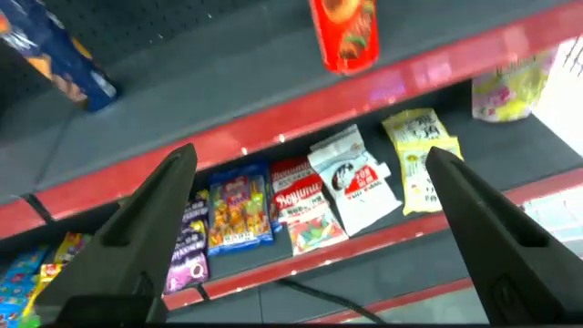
Input: From this vantage point, how far off is the spot at pixel x=25, y=46? No need to be exact. Say it as you would aloud.
Output: fifteen inches
Input: From this vantage point, how far off is the spot at pixel x=369, y=48? No need to be exact. Say it as you would aloud.
Output: twelve inches
Input: From this vantage point, how far off is the spot at pixel x=493, y=32? No need to be exact. Say it as you would aloud.
Output: twelve inches
Input: From this vantage point, how far off is the spot at pixel x=96, y=36? No need to be exact. Say it as you would aloud.
Output: twenty-one inches
Input: From this vantage point, how far off is the spot at pixel x=324, y=230? No need to be exact. Say it as you would aloud.
Output: twenty-six inches
